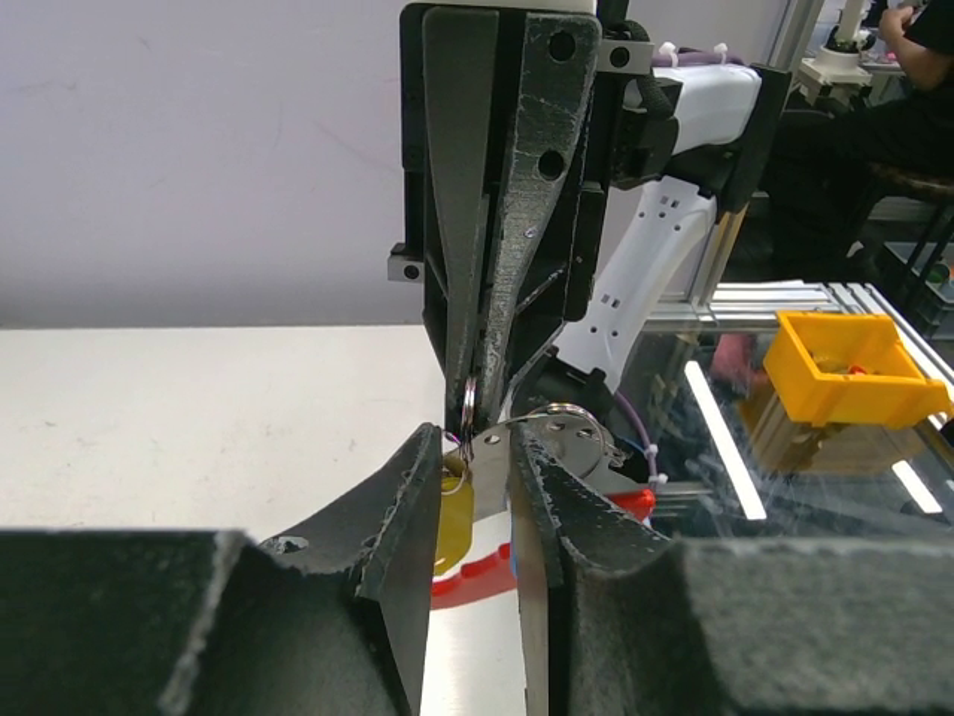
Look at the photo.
<question>How far are the tips of the gripper jaws from the yellow-capped key, in mm? Roughly is fine. Answer in a sentence.</question>
<answer>The yellow-capped key is located 25 millimeters from the end effector's fingertips.</answer>
